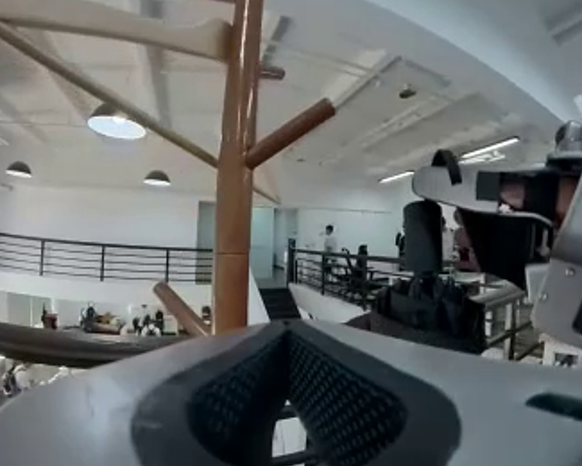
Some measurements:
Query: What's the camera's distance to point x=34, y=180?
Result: approx. 4.64 m
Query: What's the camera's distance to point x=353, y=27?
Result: approx. 0.96 m
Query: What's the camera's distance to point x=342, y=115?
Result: approx. 4.34 m
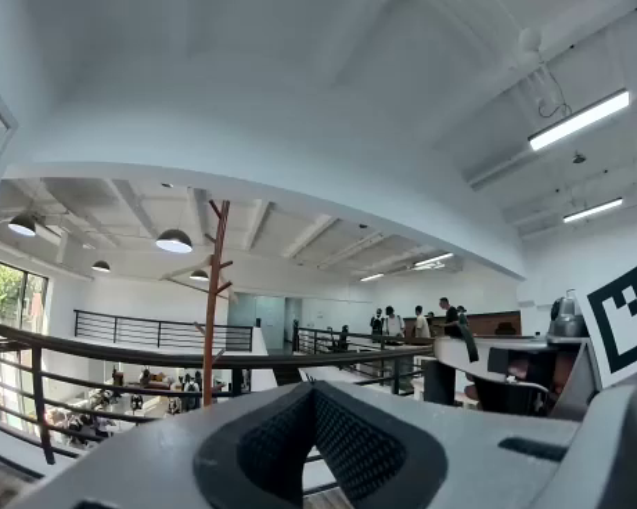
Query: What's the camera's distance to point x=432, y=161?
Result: approx. 2.80 m
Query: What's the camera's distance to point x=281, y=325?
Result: approx. 6.64 m
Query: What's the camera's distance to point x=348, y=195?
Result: approx. 1.81 m
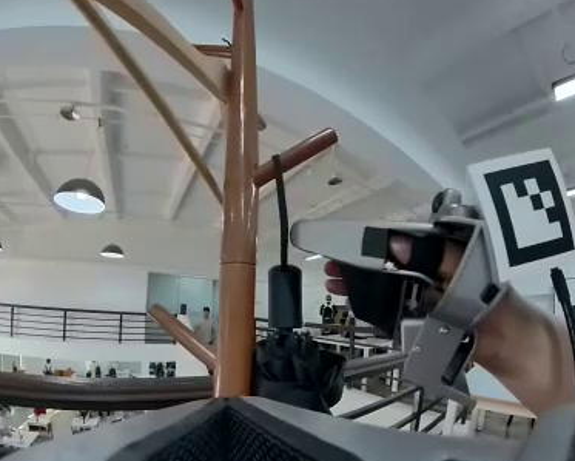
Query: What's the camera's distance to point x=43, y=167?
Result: approx. 2.67 m
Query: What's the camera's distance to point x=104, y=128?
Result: approx. 2.49 m
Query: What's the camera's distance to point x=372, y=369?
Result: approx. 0.93 m
